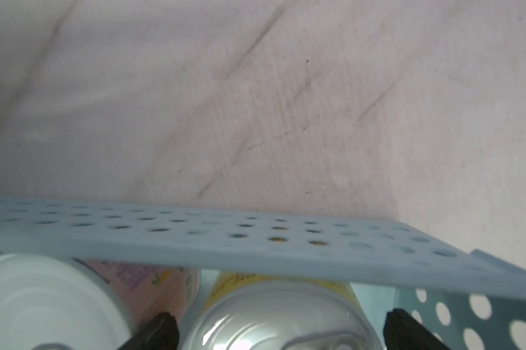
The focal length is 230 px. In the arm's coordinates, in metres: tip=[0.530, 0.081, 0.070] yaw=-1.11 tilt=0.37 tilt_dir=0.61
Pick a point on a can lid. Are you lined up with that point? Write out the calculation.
Can lid: pixel (266, 349)
Where the gripper would land: (280, 323)
Gap right in the image: about -0.004 m
Gap up in the image: about -0.001 m
Image right, in the arm's axes = (cos(yaw), sin(yaw)) = (cos(-1.11), sin(-1.11)) = (0.445, -0.896)
Image up, in the arm's axes = (-sin(yaw), cos(yaw)) = (0.896, 0.445)
Move = gap right * image right + gap up * image up = -0.004 * (0.445, -0.896) + (-0.001) * (0.896, 0.445) = (-0.003, 0.003) m
New position = tip + move = (0.530, 0.081) + (-0.003, 0.003) = (0.527, 0.084) m
Distance to move = sqrt((-0.003)^2 + 0.003^2) = 0.004 m
Lined up (within 0.02 m)? 0.004 < 0.02, so yes
